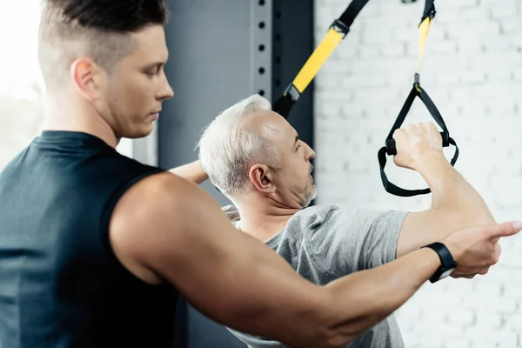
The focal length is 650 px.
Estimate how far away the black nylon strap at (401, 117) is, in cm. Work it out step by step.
Opposite edges: (431, 99), (387, 192)
Actual size ≈ 23.0 cm
Size in pixels = √((431 - 387)² + (192 - 99)²) = 103 px
Depth = focal length × actual size / size in pixels = 650 × 23.0 / 103 = 145.1 cm
